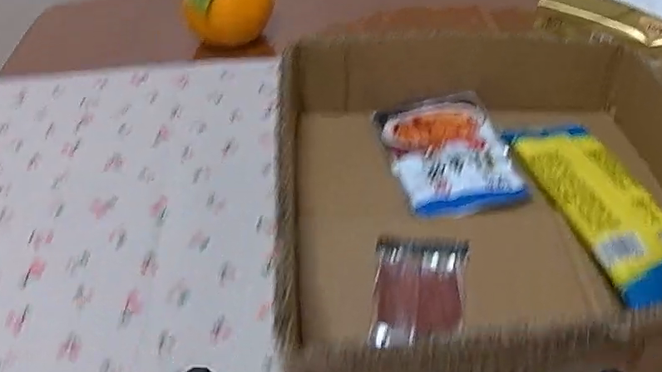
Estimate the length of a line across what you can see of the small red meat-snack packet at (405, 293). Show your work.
True size ≈ 4.6 cm
Edges: (374, 291), (463, 298)
Size in the image = √((463 - 374)² + (298 - 291)²) = 89 px
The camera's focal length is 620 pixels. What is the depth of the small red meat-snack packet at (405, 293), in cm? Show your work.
Depth = focal length × true size / size in the image = 620 × 4.6 / 89 = 32.0 cm
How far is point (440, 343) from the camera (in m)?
0.219
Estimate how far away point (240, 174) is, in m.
0.391
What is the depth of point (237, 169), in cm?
39.5
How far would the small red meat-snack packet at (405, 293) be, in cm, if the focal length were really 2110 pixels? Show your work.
Depth = focal length × true size / size in the image = 2110 × 4.6 / 89 = 109.1 cm
